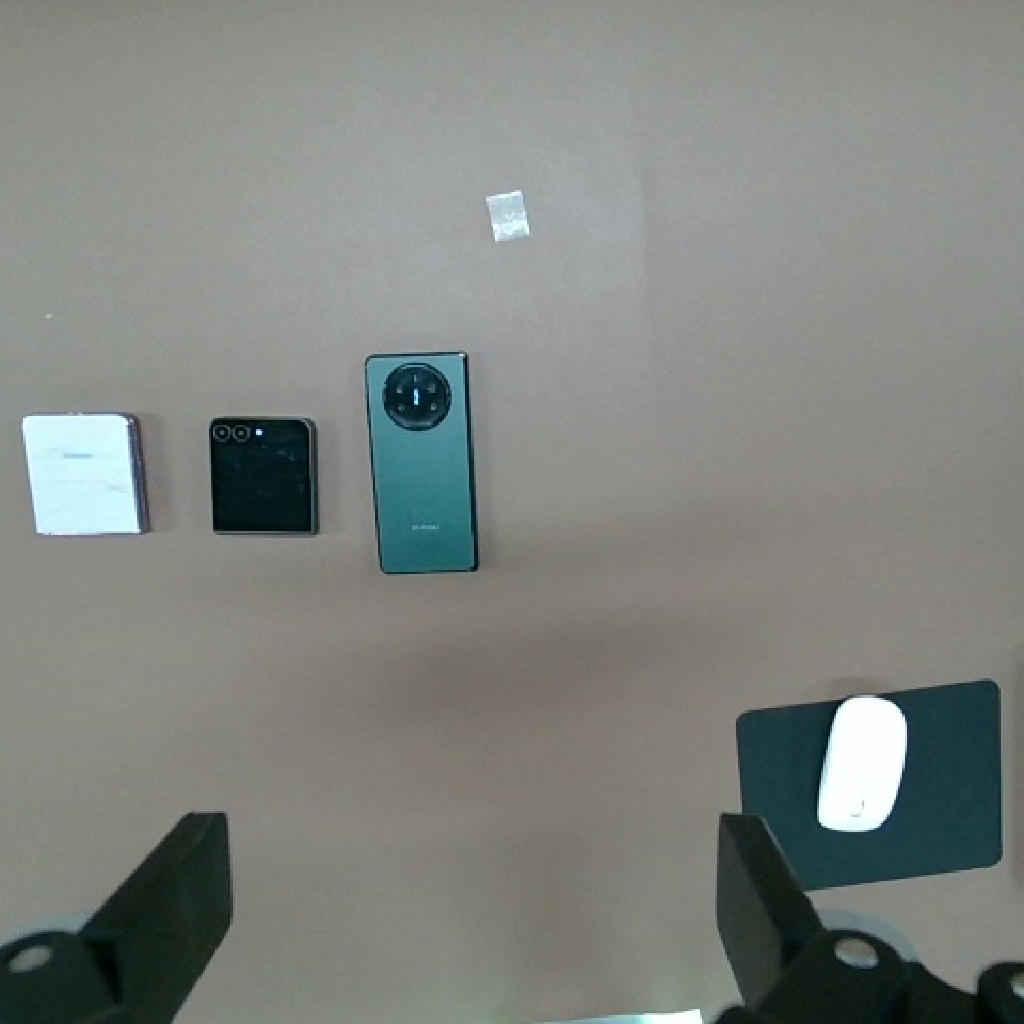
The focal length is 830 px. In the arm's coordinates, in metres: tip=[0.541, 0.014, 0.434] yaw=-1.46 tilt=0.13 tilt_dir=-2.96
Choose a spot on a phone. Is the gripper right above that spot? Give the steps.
Phone: at (414, 393)
Where the gripper would land: (506, 475)
Gap right in the image ≈ -0.062 m
Gap up in the image ≈ 0.060 m
Image right, in the arm's axes = (cos(yaw), sin(yaw)) = (cos(-1.46), sin(-1.46)) = (0.111, -0.994)
Image up, in the arm's axes = (-sin(yaw), cos(yaw)) = (0.994, 0.111)
Move = gap right × image right + gap up × image up = -0.062 × (0.111, -0.994) + 0.060 × (0.994, 0.111) = (0.053, 0.068) m
New position = tip + move = (0.541, 0.014) + (0.053, 0.068) = (0.594, 0.082) m
Length of the move = √(0.053² + 0.068²) = 0.086 m
Lined up (within 0.02 m)? 0.086 ≥ 0.02, so no
